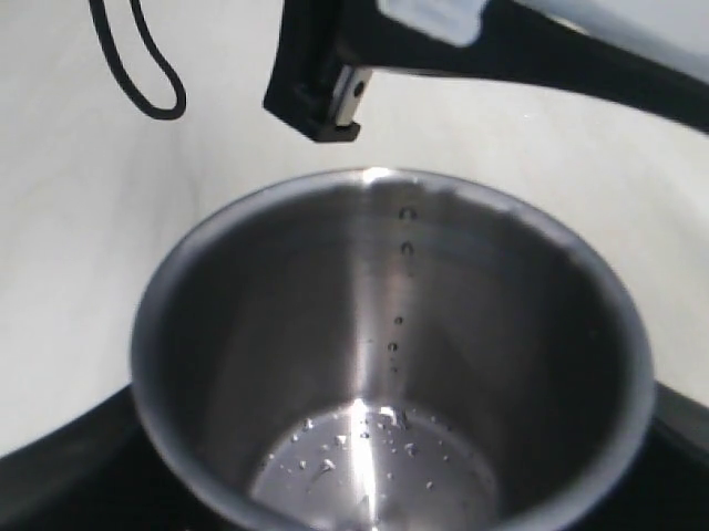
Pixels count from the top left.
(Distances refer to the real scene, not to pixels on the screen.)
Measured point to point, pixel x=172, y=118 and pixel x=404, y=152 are 0.13 metres apart.
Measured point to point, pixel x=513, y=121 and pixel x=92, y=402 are 0.26 metres apart.
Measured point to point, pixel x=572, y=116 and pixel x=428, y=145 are 0.10 metres apart.
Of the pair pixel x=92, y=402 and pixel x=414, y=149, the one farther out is pixel x=414, y=149.
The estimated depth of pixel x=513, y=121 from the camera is 0.33 metres.
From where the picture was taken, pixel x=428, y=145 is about 0.30 metres away.
